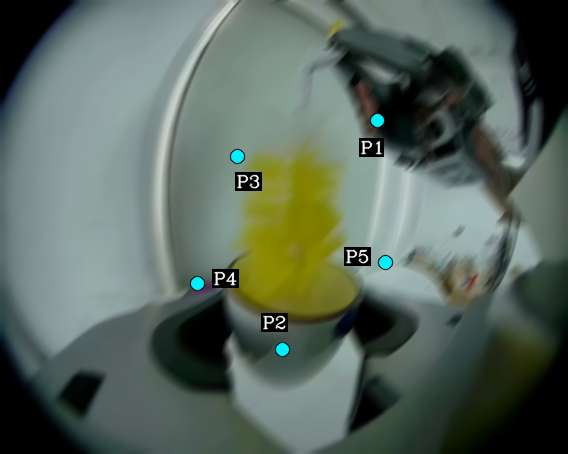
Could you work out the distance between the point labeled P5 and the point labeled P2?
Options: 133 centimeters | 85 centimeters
133 centimeters
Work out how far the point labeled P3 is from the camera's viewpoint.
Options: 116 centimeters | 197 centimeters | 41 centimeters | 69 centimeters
41 centimeters
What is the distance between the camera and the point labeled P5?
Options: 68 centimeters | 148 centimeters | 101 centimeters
101 centimeters
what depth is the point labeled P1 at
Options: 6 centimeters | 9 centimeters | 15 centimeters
9 centimeters
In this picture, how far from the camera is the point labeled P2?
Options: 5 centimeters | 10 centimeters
5 centimeters
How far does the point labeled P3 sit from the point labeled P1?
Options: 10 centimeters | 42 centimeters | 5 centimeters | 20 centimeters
42 centimeters
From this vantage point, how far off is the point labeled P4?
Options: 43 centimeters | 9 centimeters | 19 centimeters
43 centimeters
